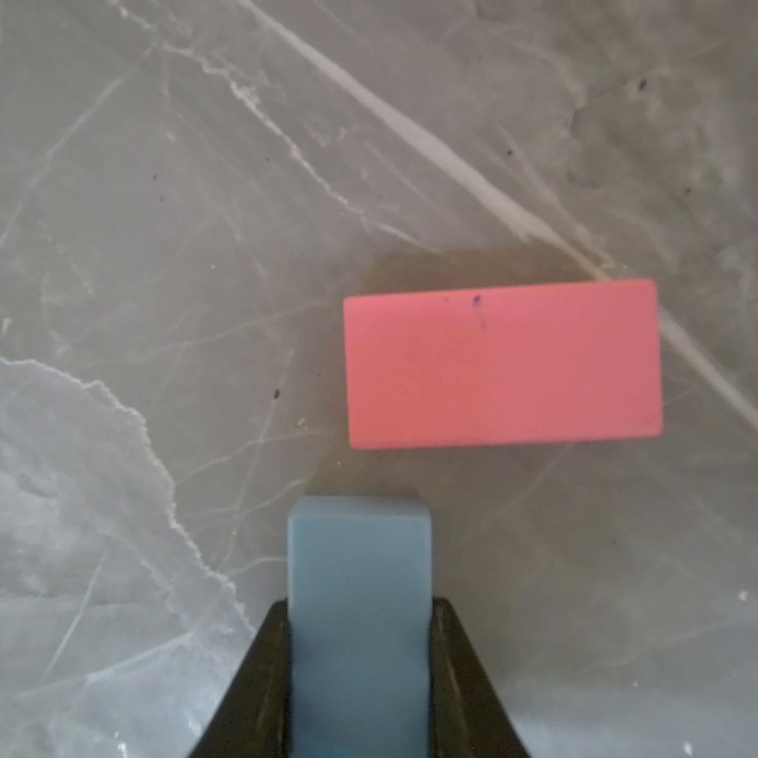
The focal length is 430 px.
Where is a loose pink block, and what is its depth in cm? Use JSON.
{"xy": [505, 365], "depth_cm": 8.2}
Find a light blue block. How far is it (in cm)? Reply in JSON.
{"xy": [360, 544], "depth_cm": 8.3}
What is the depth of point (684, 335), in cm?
9.5
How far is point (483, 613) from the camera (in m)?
0.098
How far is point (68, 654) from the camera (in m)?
0.102
